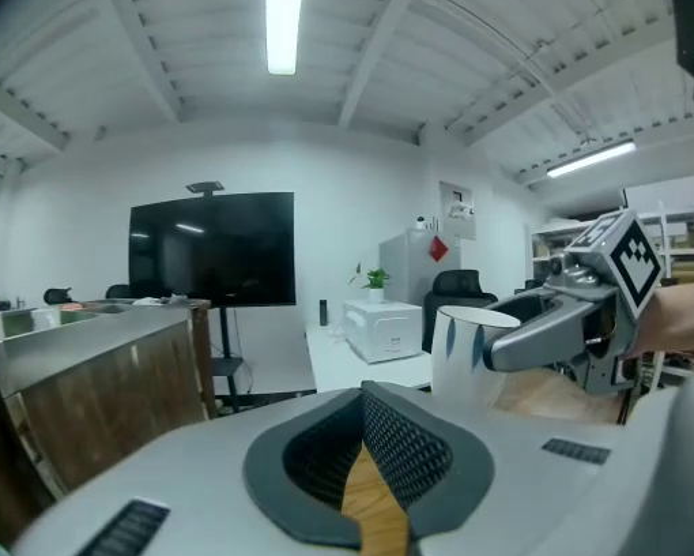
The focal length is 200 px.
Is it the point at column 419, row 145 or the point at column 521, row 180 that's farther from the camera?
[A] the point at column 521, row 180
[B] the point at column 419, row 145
A
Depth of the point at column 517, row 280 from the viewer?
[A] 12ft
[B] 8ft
B
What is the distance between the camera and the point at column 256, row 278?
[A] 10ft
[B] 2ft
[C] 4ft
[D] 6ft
C
